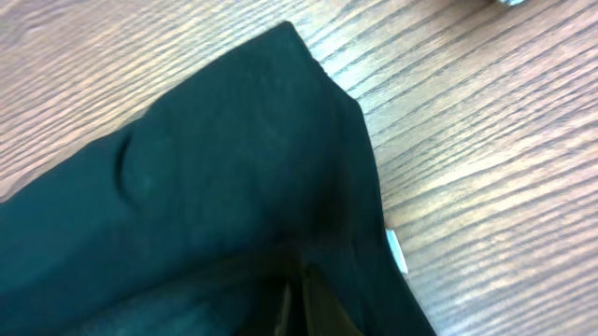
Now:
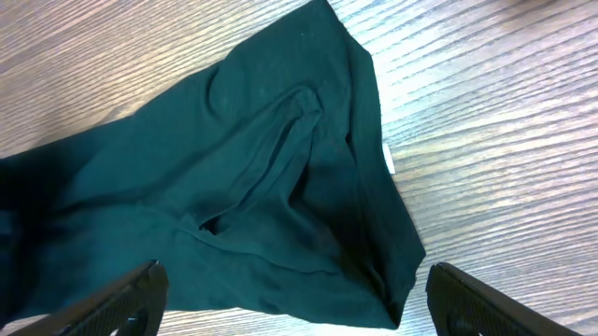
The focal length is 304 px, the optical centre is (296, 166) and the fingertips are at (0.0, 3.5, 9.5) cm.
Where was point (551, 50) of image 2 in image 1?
[515, 74]
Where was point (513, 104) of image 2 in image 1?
[483, 148]
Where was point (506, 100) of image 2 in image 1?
[474, 144]
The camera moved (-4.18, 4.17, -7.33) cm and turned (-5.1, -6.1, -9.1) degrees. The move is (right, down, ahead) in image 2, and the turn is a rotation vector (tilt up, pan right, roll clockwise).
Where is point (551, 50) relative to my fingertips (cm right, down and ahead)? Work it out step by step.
Match in image 1: (515, 74)
Lens distortion: small
With the camera's turn undone = (515, 74) rotated by (5.1, 6.1, 9.1) degrees = (592, 77)
Disparity in x = 592 - 551 = 41 px
Pixels from centre = 592 - 296 = 296 px
Depth = (focal length × move right - pixels from centre × move ahead) / disparity = (304 × (-4.18) - 296 × (-7.33)) / 41 = (-1270.72 - (-2169.68)) / 41 = 898.96 / 41 = 21.9 cm
Right of the camera ≈ 18.6 cm
Down from the camera ≈ -8.5 cm
From the fingertips = (right, down, depth) - fingertips = (18.6, -8.5, 21.9) - (0.0, 3.5, 9.5) = (18.6, -12.0, 12.4) cm
Would the fingertips close on that exact spot? no
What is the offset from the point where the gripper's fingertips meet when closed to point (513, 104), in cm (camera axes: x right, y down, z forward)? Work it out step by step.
Match in image 1: (483, 148)
Lens distortion: small
With the camera's turn undone = (483, 148) rotated by (5.1, 6.1, 9.1) degrees = (535, 153)
Disparity in y = 153 - 104 = 49 px
Pixels from centre = 153 - 166 = -13 px
Depth = (focal length × move down - pixels from centre × move ahead) / disparity = (304 × 4.17 - (-13) × (-7.33)) / 49 = (1267.68 - 95.29) / 49 = 1172.39 / 49 = 23.9 cm
Right of the camera ≈ 17.3 cm
Down from the camera ≈ -5.0 cm
From the fingertips = (right, down, depth) - fingertips = (17.3, -5.0, 23.9) - (0.0, 3.5, 9.5) = (17.3, -8.5, 14.4) cm
Would the fingertips close on that exact spot? no
